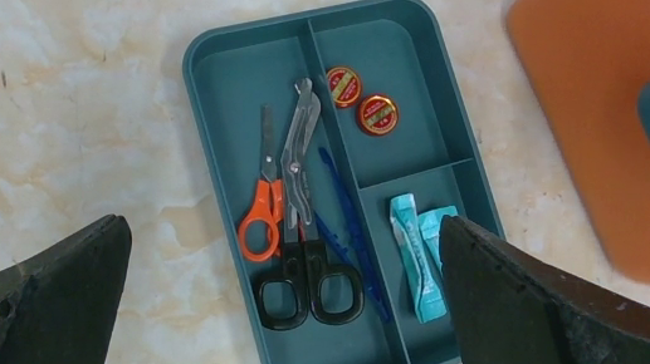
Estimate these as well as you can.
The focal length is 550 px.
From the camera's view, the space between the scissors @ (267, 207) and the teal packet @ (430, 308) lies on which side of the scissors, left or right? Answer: right
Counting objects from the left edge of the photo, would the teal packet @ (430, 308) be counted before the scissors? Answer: no
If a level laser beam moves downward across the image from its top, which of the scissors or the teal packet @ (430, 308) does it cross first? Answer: the scissors
